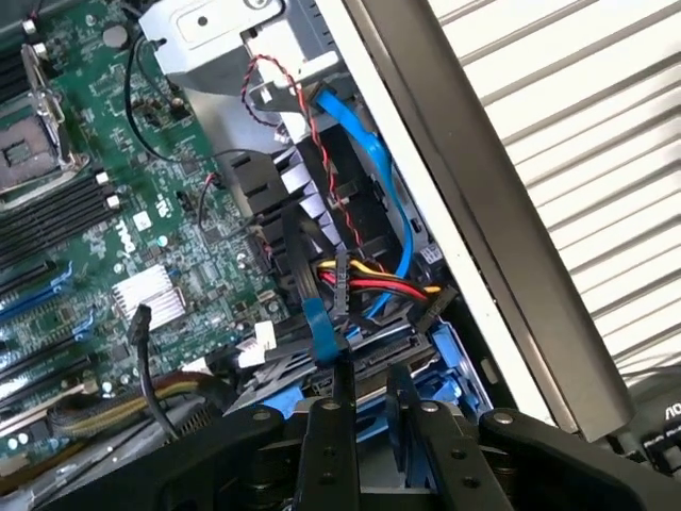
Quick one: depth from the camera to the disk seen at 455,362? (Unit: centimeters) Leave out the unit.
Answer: 18.9
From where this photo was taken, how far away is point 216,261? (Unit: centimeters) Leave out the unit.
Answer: 33.8
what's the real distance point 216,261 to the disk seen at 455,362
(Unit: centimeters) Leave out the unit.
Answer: 21.8
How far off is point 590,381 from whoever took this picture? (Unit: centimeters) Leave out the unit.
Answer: 17.7
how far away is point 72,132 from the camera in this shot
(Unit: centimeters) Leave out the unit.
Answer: 34.5
